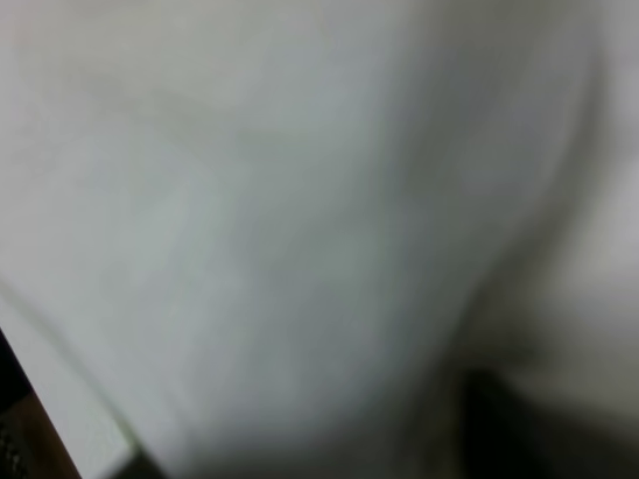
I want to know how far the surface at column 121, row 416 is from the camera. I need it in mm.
174 millimetres
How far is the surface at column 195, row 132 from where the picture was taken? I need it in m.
0.163 metres
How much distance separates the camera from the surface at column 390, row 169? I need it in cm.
15.4 centimetres
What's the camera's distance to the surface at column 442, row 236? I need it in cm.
15.4 centimetres
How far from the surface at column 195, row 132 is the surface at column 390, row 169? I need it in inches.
1.8 inches
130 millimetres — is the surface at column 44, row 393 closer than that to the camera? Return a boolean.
false
